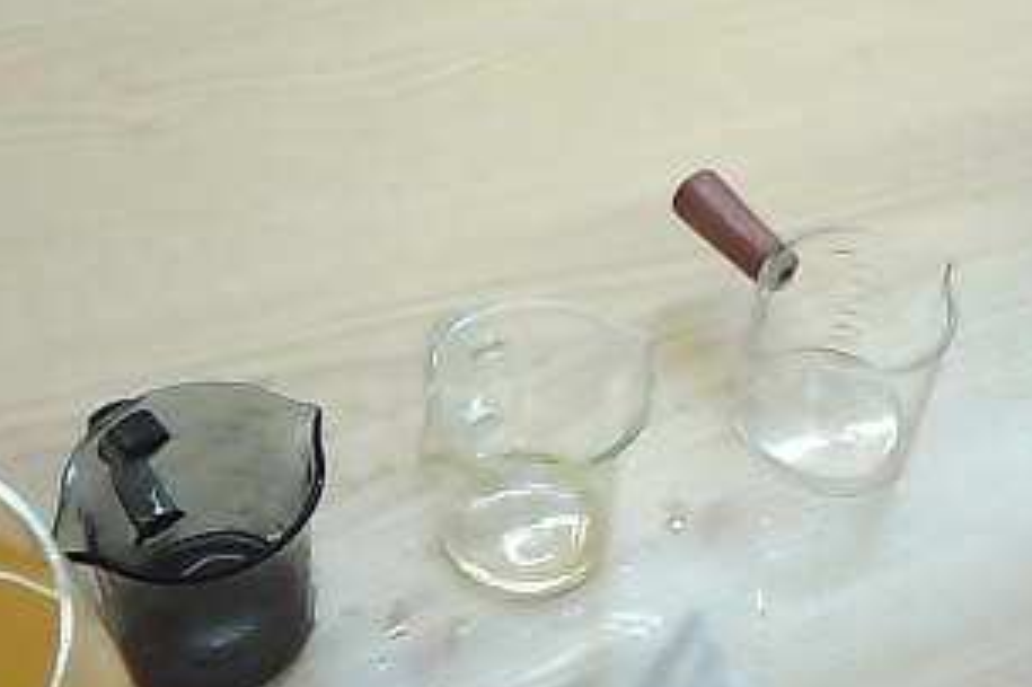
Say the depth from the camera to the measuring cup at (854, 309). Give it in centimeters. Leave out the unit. 52.7
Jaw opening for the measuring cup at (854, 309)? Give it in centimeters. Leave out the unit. 6.4
